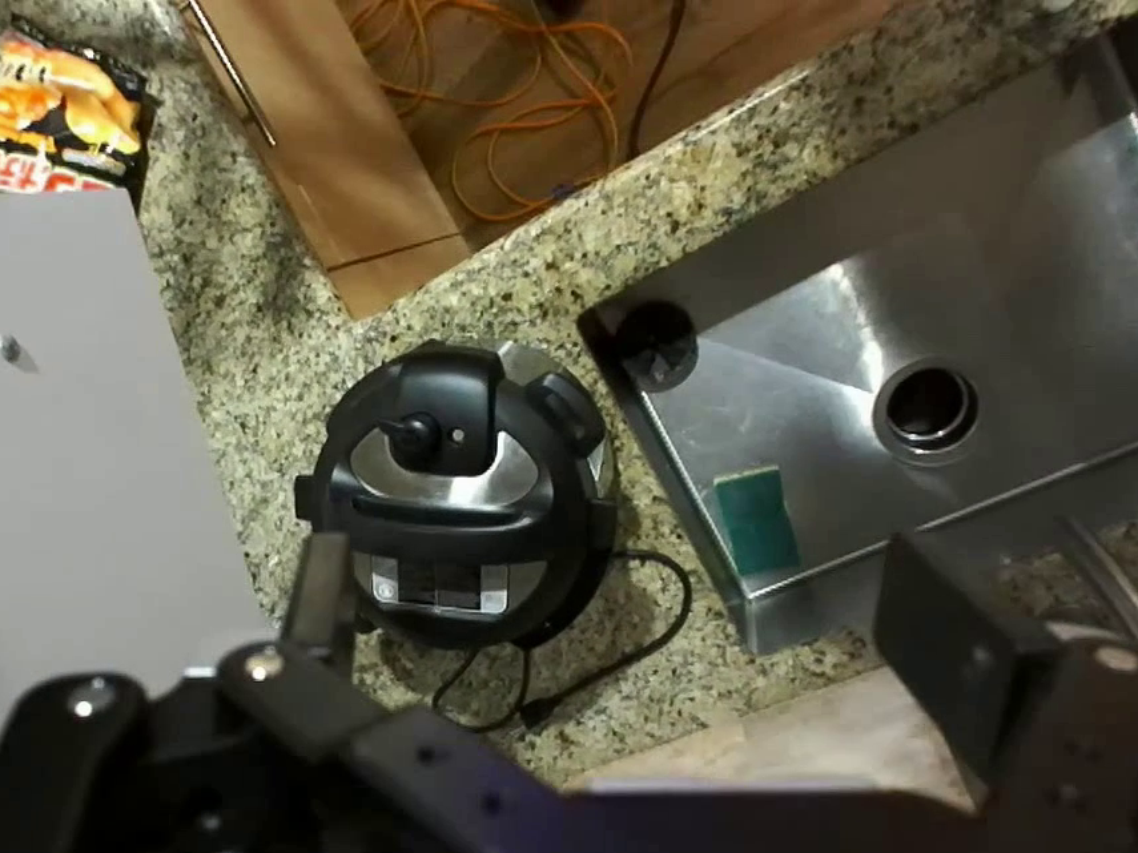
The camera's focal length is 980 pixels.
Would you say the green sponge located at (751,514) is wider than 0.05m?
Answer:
yes
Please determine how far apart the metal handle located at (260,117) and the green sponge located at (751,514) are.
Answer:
0.683m
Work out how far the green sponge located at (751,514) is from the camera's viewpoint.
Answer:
1.085m
